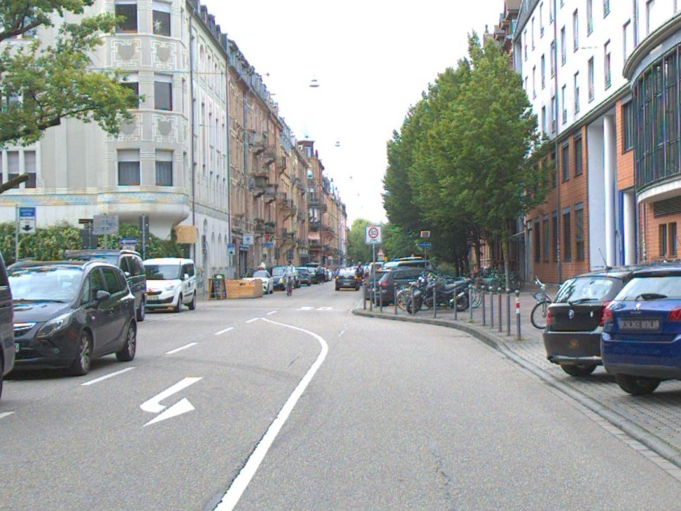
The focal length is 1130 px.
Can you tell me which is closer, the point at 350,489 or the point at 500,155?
the point at 350,489

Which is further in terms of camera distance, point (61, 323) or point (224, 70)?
point (224, 70)

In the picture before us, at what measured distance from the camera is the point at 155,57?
57.3 m

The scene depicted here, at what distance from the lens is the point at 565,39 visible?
5447 centimetres

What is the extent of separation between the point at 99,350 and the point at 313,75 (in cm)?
2992

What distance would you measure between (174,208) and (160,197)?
100 centimetres

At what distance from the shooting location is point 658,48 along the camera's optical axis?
31.7 m

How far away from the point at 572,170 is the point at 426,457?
4567 cm

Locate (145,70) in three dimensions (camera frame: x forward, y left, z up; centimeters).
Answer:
(5702, 965, 879)

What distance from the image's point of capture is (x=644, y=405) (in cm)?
1157

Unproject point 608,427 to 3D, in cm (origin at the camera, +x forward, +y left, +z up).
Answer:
(1052, -253, -155)

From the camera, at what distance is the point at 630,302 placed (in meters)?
11.9

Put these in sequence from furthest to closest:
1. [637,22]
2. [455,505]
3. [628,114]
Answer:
[628,114] → [637,22] → [455,505]

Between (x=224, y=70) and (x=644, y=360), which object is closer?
(x=644, y=360)

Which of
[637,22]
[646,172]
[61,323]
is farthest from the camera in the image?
[637,22]

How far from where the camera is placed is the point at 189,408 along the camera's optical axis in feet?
40.0

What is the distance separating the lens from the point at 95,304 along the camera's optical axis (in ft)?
56.8

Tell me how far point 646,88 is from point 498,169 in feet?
59.8

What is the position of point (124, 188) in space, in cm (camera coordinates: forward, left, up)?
(5693, 1072, 318)

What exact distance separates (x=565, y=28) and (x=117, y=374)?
42.6 metres

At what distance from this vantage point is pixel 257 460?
887 cm

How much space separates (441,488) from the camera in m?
7.70

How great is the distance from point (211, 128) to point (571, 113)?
93.9 feet
